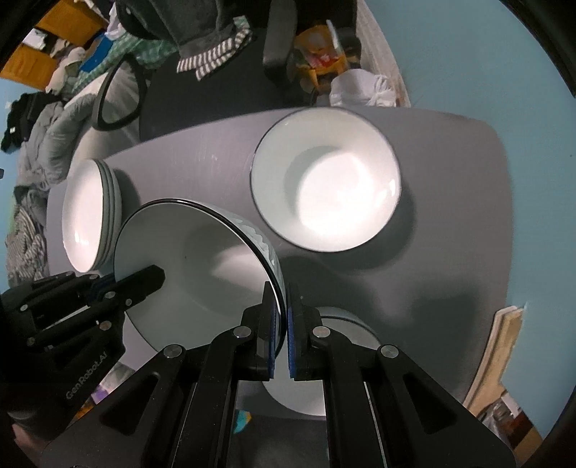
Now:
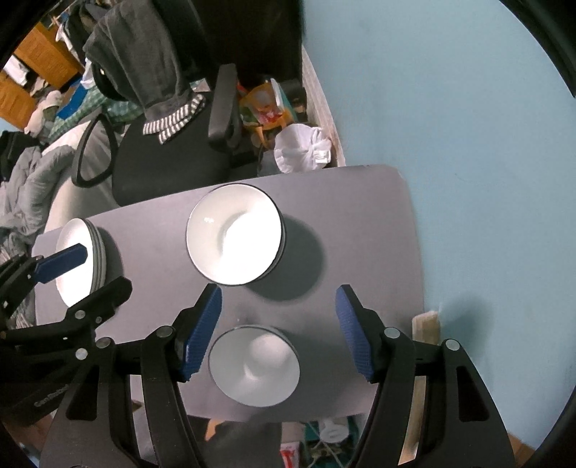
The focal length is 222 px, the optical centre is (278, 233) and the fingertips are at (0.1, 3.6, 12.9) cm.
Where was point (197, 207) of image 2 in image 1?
[268, 136]
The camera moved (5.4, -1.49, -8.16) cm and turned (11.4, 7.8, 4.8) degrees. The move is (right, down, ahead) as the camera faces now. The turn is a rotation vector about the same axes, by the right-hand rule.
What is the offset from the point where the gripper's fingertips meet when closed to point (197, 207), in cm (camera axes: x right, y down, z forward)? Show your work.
Match in image 1: (268, 136)
Lens distortion: too large to triangulate
Estimated depth ~ 23.3 cm
Right of the camera ~ -9.0 cm
Down from the camera ~ -2.9 cm
From the fingertips = (right, down, depth) - fingertips = (-9.0, -2.9, 23.3) - (0.1, 3.6, 12.9) = (-9.1, -6.5, 10.4) cm
Would the fingertips close on that exact spot? no
